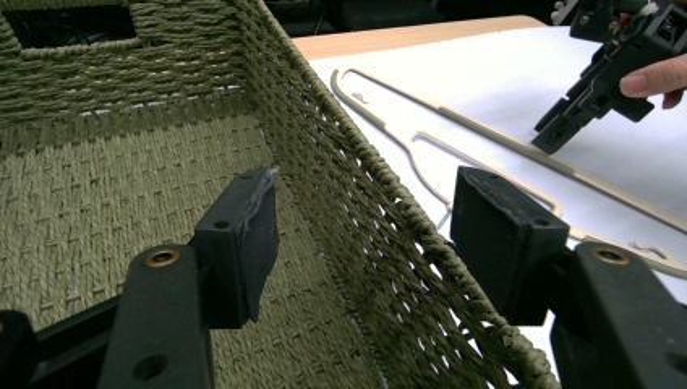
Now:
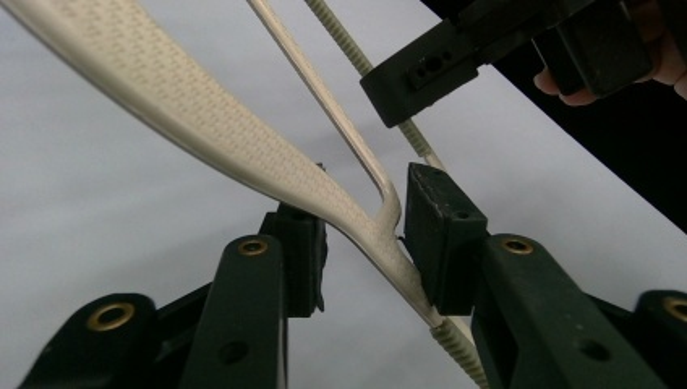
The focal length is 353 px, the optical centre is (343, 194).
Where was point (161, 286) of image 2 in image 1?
hidden
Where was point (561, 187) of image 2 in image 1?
out of view
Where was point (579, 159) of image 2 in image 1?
out of view
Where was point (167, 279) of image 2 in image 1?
hidden
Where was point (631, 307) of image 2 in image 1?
out of view
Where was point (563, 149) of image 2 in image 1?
out of view
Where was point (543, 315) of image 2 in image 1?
on the gripper
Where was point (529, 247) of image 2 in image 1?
on the gripper
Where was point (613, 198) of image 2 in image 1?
out of view
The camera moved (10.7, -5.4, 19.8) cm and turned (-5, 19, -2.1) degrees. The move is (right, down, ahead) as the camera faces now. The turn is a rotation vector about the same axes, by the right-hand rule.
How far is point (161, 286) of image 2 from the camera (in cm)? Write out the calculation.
Match in image 1: hidden, so can't triangulate
Depth by eye: about 14.5 cm
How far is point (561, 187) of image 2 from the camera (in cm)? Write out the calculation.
Match in image 1: out of view, so can't triangulate
Depth by eye: about 33.7 cm
